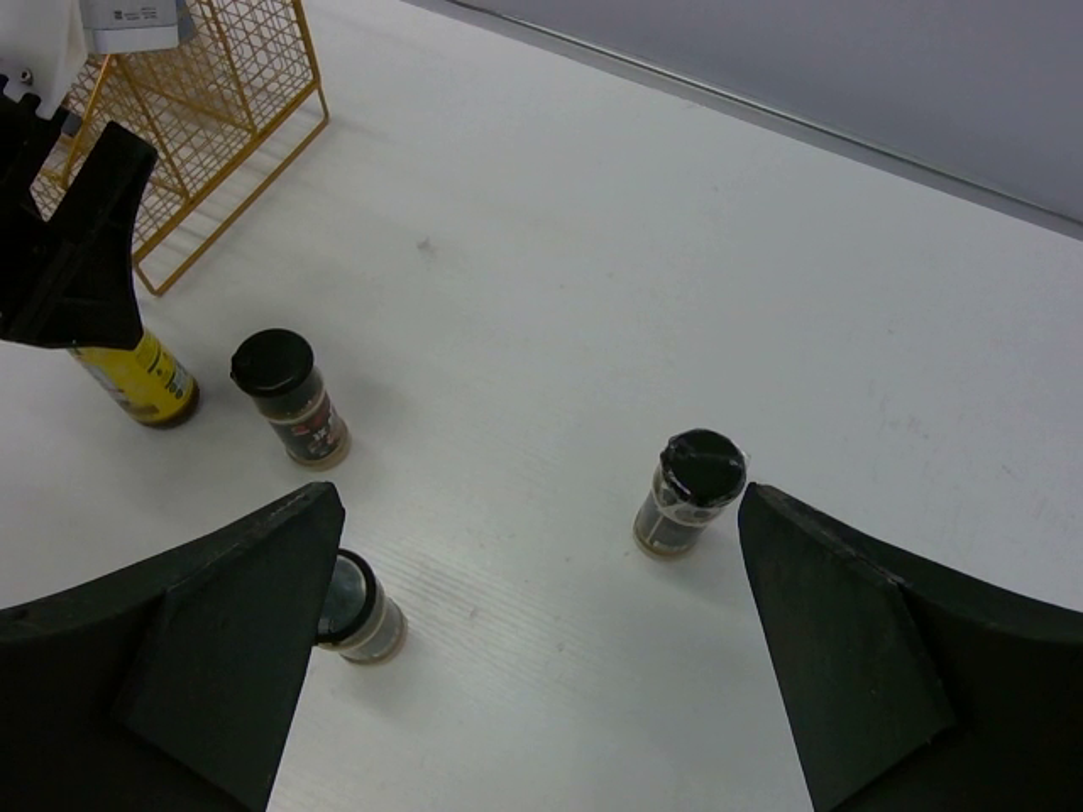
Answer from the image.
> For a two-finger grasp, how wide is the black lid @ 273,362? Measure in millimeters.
~38 mm
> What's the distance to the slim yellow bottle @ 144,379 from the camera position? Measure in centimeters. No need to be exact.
~39 cm
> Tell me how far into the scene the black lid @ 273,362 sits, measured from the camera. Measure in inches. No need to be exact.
~13 in
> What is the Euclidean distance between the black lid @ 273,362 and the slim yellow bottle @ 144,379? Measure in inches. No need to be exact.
~4 in
